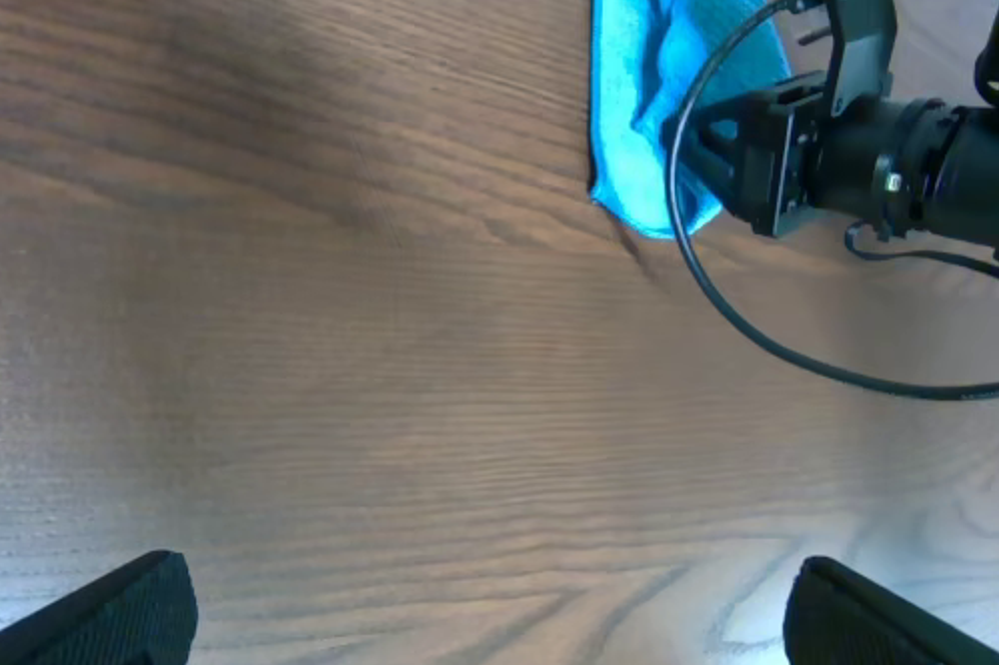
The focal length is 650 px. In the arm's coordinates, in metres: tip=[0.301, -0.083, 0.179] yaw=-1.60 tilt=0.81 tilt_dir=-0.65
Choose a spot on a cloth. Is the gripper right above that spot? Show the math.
Cloth: at (659, 31)
Going straight down, the gripper lands at: (228, 514)
Gap right in the picture ≈ 0.233 m
Gap up in the picture ≈ 0.292 m
Picture right, in the arm's axes = (cos(yaw), sin(yaw)) = (cos(-1.60), sin(-1.60)) = (-0.029, -1.000)
Picture up, in the arm's axes = (-sin(yaw), cos(yaw)) = (1.000, -0.029)
Move = gap right × picture right + gap up × picture up = 0.233 × (-0.029, -1.000) + 0.292 × (1.000, -0.029) = (0.285, -0.241) m
Goal = tip + move = (0.301, -0.083) + (0.285, -0.241) = (0.586, -0.324) m
Distance to move = √(0.285² + (-0.241)²) = 0.373 m
Lined up (within 0.02 m)? 0.373 ≥ 0.02, so no
